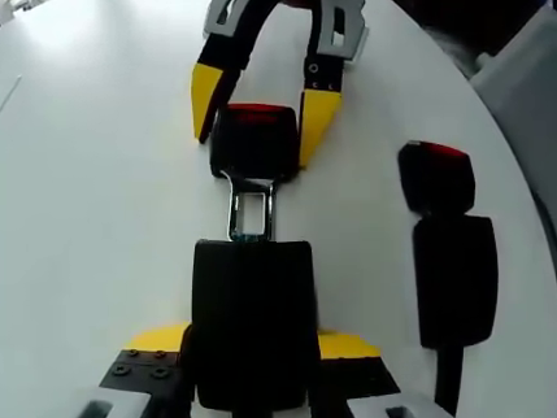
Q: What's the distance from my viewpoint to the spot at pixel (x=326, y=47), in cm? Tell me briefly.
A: Somewhere near 13.8 centimetres.
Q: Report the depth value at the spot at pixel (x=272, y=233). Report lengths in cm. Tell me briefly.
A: Roughly 15.1 centimetres.
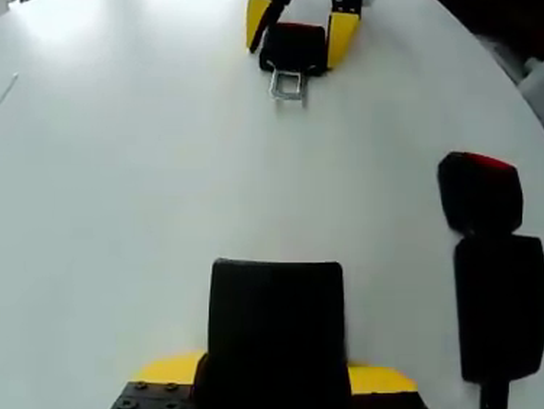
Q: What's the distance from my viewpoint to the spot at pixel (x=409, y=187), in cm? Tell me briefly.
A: Somewhere near 17.2 centimetres.
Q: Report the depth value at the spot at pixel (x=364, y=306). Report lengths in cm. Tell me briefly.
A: Roughly 13.7 centimetres.
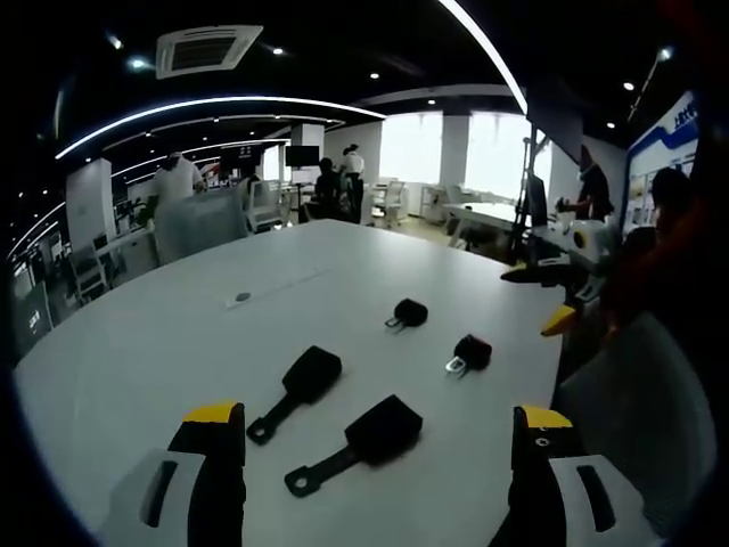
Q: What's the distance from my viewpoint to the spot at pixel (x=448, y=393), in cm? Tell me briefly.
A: Somewhere near 28.8 centimetres.
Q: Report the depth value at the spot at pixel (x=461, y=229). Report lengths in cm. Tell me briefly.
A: Roughly 205.5 centimetres.
